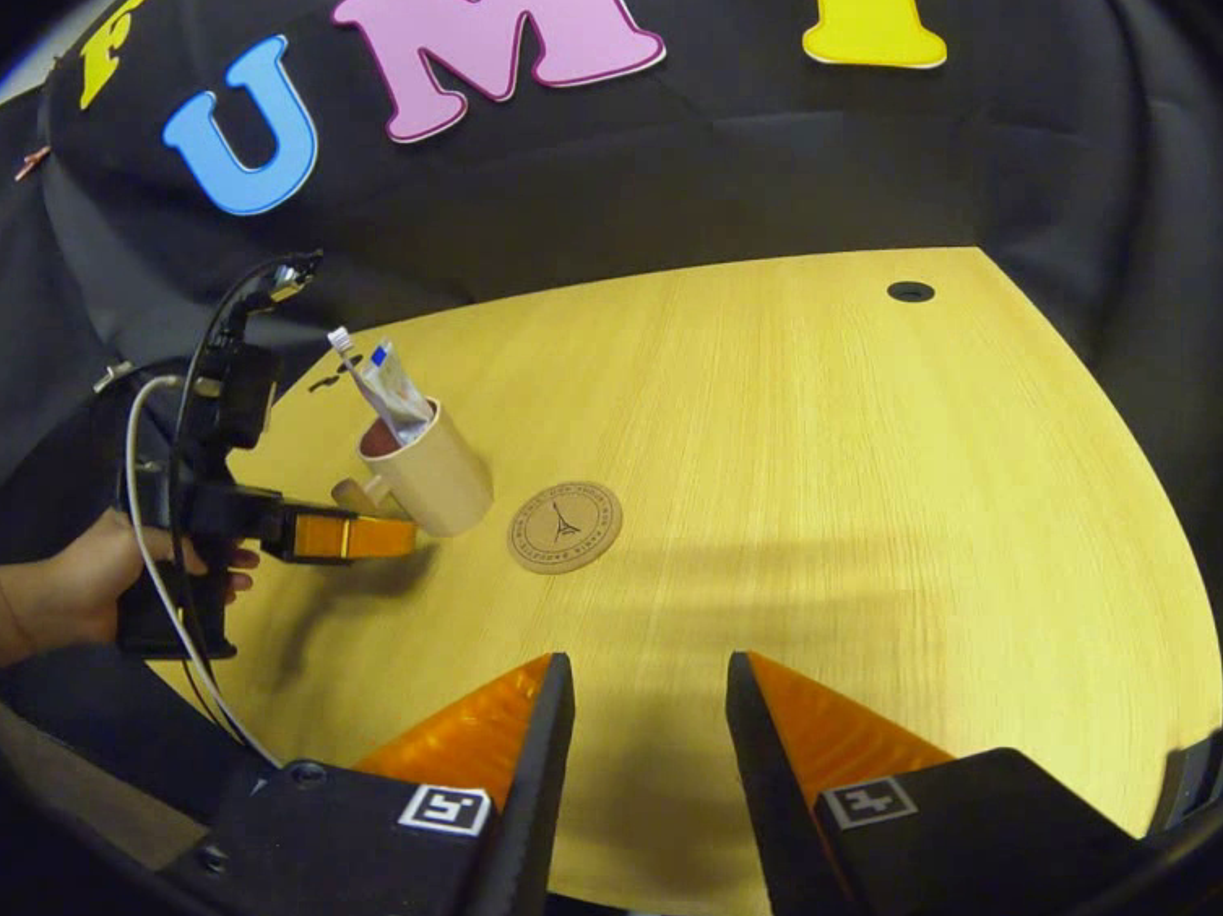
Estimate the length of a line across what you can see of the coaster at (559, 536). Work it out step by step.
Real size ≈ 8.9 cm
Edges: (513, 553), (618, 500)
Size in the image = √((618 − 513)² + (553 − 500)²) = 118 px
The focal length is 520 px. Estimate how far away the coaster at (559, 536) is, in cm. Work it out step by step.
Distance = focal length × real size / size in the image = 520 × 8.9 / 118 = 39.2 cm
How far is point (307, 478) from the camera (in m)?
0.555
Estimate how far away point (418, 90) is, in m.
0.465
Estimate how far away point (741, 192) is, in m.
0.570
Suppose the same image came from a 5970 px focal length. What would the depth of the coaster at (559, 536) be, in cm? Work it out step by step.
Distance = focal length × real size / size in the image = 5970 × 8.9 / 118 = 450.3 cm
